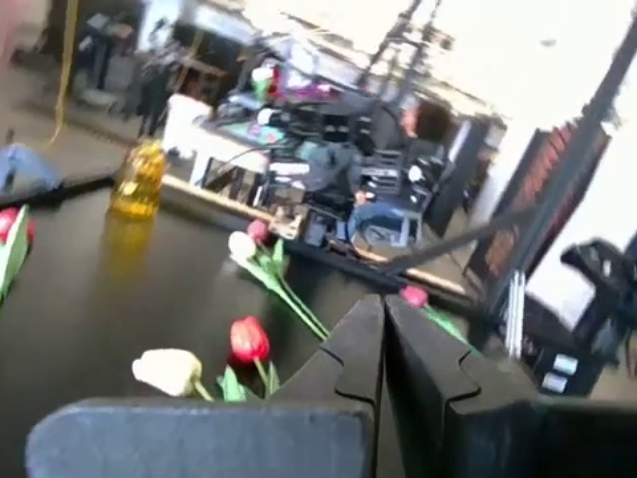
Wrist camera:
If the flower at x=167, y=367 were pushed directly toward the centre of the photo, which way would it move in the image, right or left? right
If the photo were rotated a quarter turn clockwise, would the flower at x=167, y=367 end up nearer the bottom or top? top
